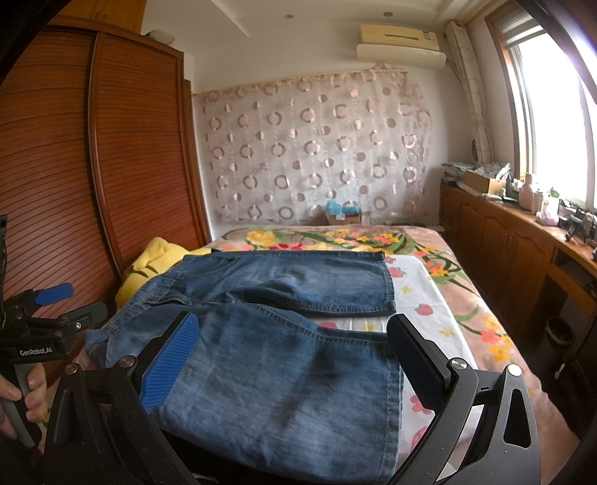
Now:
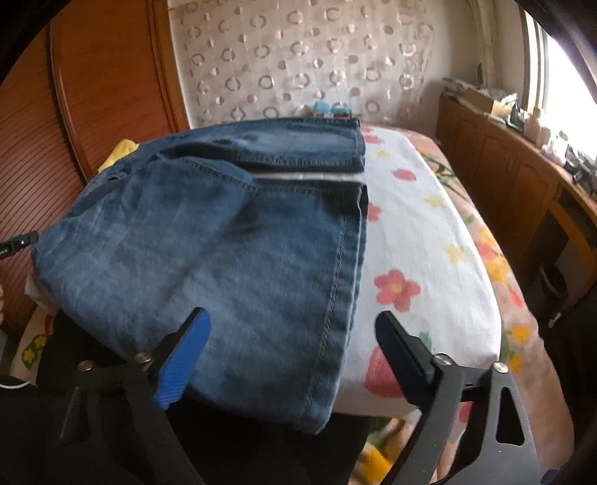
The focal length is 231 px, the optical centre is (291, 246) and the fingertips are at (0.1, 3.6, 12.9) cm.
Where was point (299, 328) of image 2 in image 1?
[372, 432]
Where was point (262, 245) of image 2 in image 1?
[344, 387]
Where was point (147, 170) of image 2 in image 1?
[225, 312]
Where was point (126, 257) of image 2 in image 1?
[224, 390]
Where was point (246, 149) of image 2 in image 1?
[307, 298]
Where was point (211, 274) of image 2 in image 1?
[312, 408]
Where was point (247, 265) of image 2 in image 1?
[336, 401]
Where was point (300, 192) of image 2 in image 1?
[359, 344]
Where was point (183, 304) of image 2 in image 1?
[298, 429]
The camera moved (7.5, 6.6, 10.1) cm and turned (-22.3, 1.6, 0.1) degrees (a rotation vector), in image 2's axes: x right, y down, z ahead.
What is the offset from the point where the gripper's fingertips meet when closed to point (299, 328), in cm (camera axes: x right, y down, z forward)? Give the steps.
In image 1: (372, 432)
Lens distortion: too large to triangulate
Estimated depth: about 13.5 cm
Right of the camera: about 0.5 cm
Down from the camera: about 5.0 cm
Offset = (right, down, depth) - fingertips = (0.5, 5.0, 13.5) - (0.1, 3.6, 12.9) = (0.4, 1.4, 0.6) cm
Between the fingers? maybe
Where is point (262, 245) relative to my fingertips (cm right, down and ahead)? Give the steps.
In image 1: (344, 387)
Lens distortion: too large to triangulate
Estimated depth: about 17.4 cm
Right of the camera = (x - centre x) * depth / focal length = (262 - 291) * 17.4 / 231 = -2.2 cm
Down from the camera = (y - centre y) * depth / focal length = (245 - 246) * 17.4 / 231 = -0.1 cm
Offset = (right, down, depth) - fingertips = (-2.2, -0.1, 17.4) - (0.1, 3.6, 12.9) = (-2.3, -3.7, 4.5) cm
Between the fingers? no
